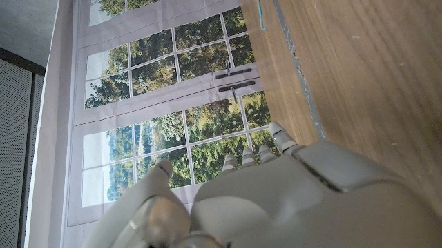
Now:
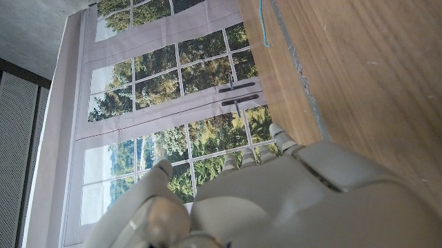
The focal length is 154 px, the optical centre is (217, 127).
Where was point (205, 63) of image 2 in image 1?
[202, 48]
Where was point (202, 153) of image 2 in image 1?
[199, 139]
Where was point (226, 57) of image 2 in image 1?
[223, 43]
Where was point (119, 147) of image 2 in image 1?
[117, 133]
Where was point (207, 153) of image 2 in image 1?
[204, 139]
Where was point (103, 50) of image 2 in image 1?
[98, 35]
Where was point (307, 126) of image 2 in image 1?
[299, 107]
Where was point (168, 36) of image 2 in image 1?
[164, 20]
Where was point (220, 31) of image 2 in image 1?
[217, 15]
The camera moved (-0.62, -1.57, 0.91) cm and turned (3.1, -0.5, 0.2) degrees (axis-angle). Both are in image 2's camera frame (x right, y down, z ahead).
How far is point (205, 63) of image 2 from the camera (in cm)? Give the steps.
Match in image 1: (202, 48)
Lens distortion: small, but non-square pixels can throw off triangulation
Estimated depth ≈ 58.5 cm
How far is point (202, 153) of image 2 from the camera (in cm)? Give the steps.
Match in image 1: (199, 139)
Lens distortion: small
Without the rotation = (199, 139) rotated by (-3.1, 0.5, -0.2) degrees = (200, 147)
Parallax in y = 147 - 153 = -6 px, too small to triangulate
Estimated depth ≈ 50.1 cm
